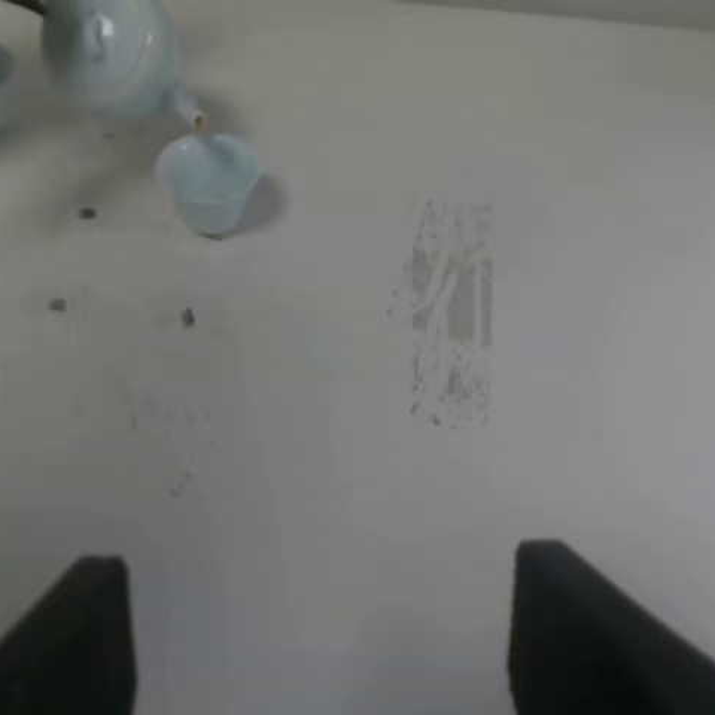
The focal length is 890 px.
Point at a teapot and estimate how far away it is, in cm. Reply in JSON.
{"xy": [110, 51], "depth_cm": 47.0}
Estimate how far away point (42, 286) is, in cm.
51.1
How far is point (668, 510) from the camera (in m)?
0.420
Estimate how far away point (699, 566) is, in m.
0.105
